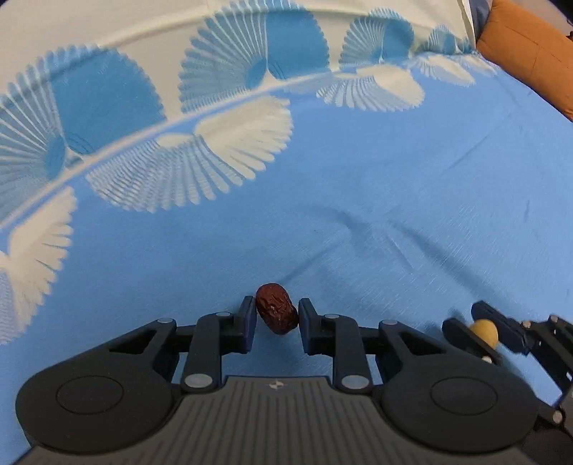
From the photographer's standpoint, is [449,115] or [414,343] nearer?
[414,343]

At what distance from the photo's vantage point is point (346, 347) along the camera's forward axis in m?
0.078

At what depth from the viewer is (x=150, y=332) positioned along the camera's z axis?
3.36 inches

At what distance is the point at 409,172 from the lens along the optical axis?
25.0cm

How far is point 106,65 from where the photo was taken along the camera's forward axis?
213mm

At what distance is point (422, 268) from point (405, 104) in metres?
0.284

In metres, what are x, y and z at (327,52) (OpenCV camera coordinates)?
(0.085, -0.327, 0.379)

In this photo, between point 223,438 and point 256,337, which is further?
point 256,337

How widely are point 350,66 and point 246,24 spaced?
0.739 feet

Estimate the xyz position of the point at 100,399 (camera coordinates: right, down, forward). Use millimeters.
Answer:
(-43, 38, 44)

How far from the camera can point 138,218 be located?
0.232 metres

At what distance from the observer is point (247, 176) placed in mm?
254

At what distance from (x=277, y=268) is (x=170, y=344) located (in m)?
0.121

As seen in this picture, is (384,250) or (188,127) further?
(188,127)

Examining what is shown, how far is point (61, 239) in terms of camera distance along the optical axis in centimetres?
22.0

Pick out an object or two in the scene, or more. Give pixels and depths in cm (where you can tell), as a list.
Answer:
- blue cloth (358, 186): 24.1 cm
- red date (277, 313): 13.8 cm
- orange cushion (526, 50)

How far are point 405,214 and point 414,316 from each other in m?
0.095

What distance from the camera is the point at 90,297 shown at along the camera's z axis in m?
0.187
